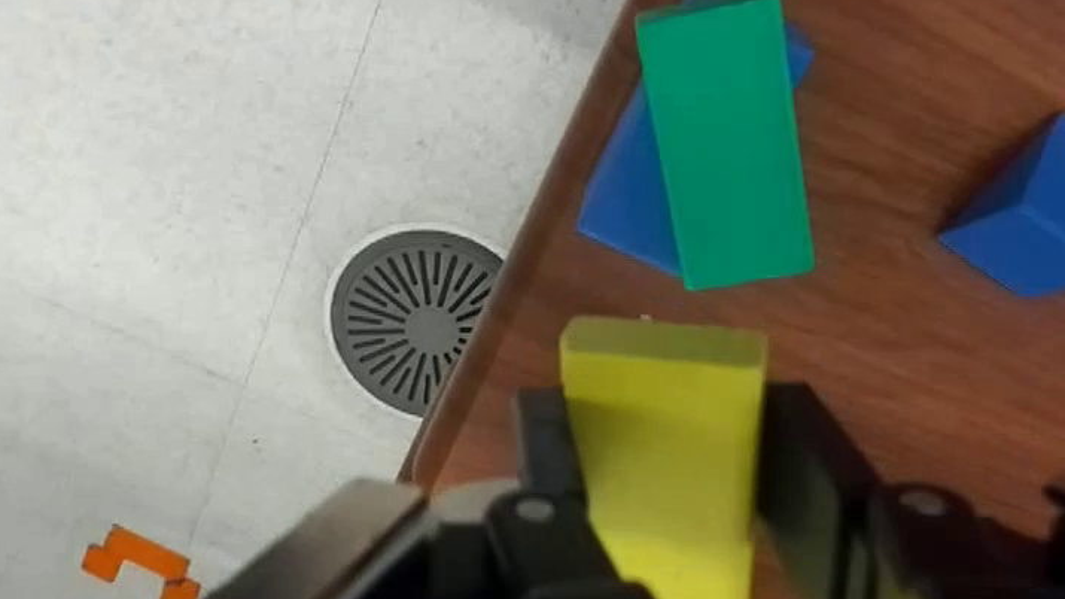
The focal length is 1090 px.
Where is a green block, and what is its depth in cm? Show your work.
Pixel: (708, 42)
Opposite edges: (706, 2), (746, 280)
Size in pixels = √((746 - 706)² + (280 - 2)²) = 281 px
Actual size ≈ 5.8 cm
Distance = focal length · actual size / size in pixels = 1090 · 5.8 / 281 = 22.5 cm
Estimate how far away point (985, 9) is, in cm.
24.3
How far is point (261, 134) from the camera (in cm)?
108.0
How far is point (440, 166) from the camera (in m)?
1.060
